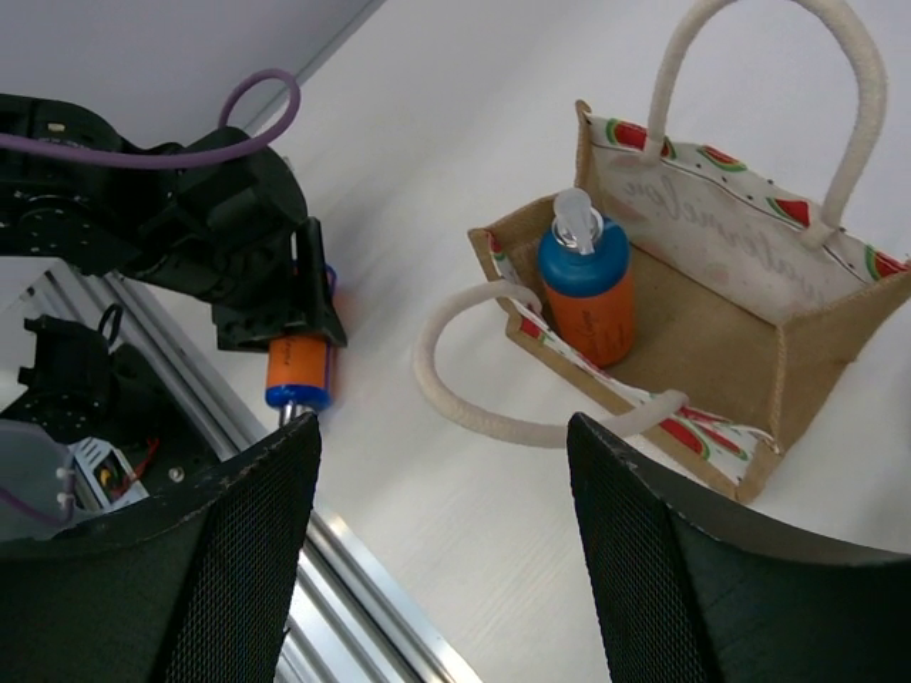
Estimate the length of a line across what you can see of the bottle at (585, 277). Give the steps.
Real size ≈ 5.3 cm
Opposite edges: (543, 280), (631, 274)
Apparent size = √((631 − 543)² + (280 − 274)²) = 88 px
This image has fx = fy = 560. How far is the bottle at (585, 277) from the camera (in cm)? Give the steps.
Depth = focal length × real size / apparent size = 560 × 5.3 / 88 = 33.7 cm
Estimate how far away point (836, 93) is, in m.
0.477
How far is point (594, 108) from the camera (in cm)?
54.9
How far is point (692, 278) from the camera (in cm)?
44.8
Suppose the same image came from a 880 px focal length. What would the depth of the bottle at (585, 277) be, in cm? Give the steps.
Depth = focal length × real size / apparent size = 880 × 5.3 / 88 = 53.0 cm
